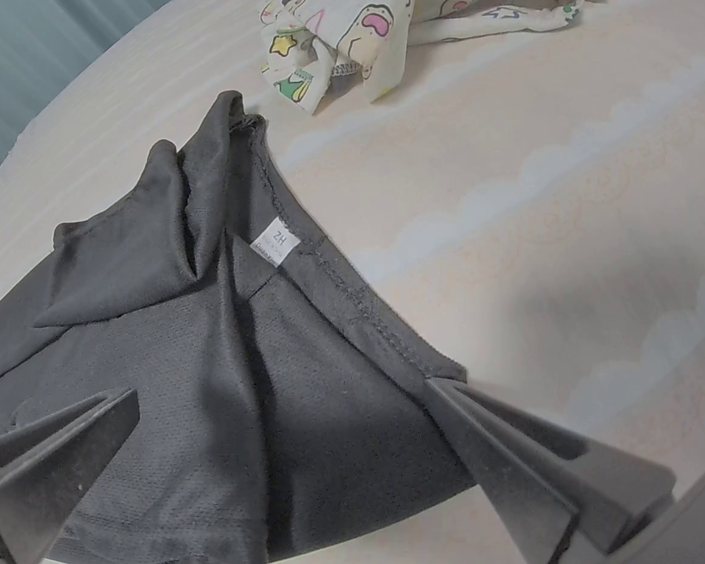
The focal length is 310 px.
Prompt: Distance of the point at (474, 131) from the lens?
Response: Approx. 5.2 in.

Prompt: The point at (529, 314) — depth?
Response: Approx. 3.9 in.

Prompt: What's the depth to the point at (262, 230)?
Response: Approx. 5.7 in.

Prompt: does the point at (121, 251) sit closer to the lens than the point at (187, 118) does
Write 1 for yes and 0 for no.
Response: 1

